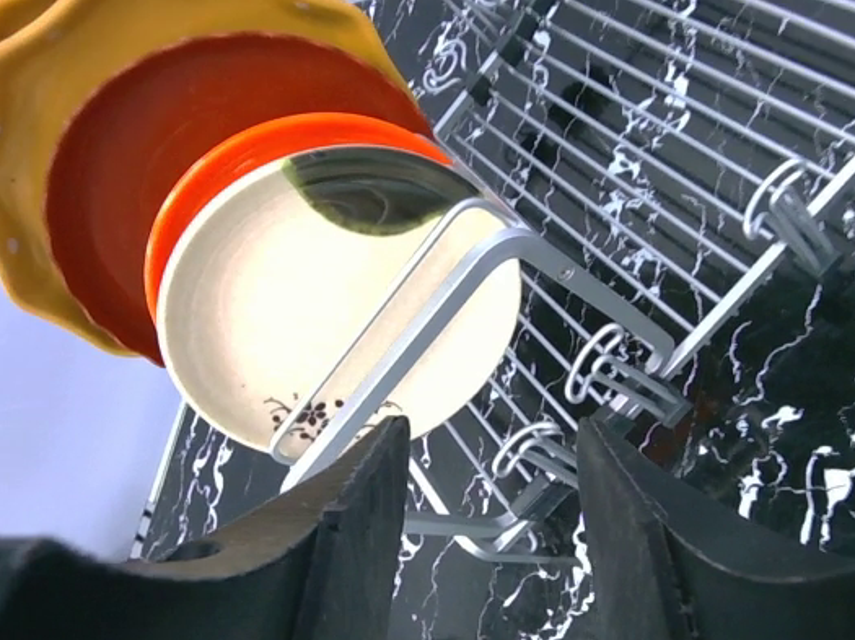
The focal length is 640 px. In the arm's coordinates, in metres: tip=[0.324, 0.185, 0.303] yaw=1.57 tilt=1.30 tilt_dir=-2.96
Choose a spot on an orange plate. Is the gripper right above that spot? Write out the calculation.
Orange plate: pixel (196, 93)
Where the gripper would land: (771, 528)
Gap right in the picture ~ -0.126 m
Gap up in the picture ~ 0.152 m
Picture right, in the arm's axes = (cos(yaw), sin(yaw)) = (cos(1.57), sin(1.57)) = (0.001, 1.000)
Picture up, in the arm's axes = (-sin(yaw), cos(yaw)) = (-1.000, 0.001)
Move = gap right * picture right + gap up * picture up = -0.126 * (0.001, 1.000) + 0.152 * (-1.000, 0.001) = (-0.152, -0.126) m
Target = tip + move = (0.324, 0.185) + (-0.152, -0.126) = (0.172, 0.059) m
Distance to move = sqrt((-0.152)**2 + (-0.126)**2) = 0.197 m
Lined up (within 0.02 m)? 0.197 >= 0.02, so no
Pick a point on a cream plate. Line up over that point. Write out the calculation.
Cream plate: pixel (269, 289)
Where the gripper would land: (771, 528)
Gap right in the picture ~ -0.119 m
Gap up in the picture ~ 0.080 m
Picture right, in the arm's axes = (cos(yaw), sin(yaw)) = (cos(1.57), sin(1.57)) = (0.001, 1.000)
Picture up, in the arm's axes = (-sin(yaw), cos(yaw)) = (-1.000, 0.001)
Move = gap right * picture right + gap up * picture up = -0.119 * (0.001, 1.000) + 0.080 * (-1.000, 0.001) = (-0.080, -0.119) m
Target = tip + move = (0.324, 0.185) + (-0.080, -0.119) = (0.244, 0.066) m
Distance to move = sqrt((-0.080)**2 + (-0.119)**2) = 0.143 m
Lined up already (within 0.02 m)? 0.143 >= 0.02, so no
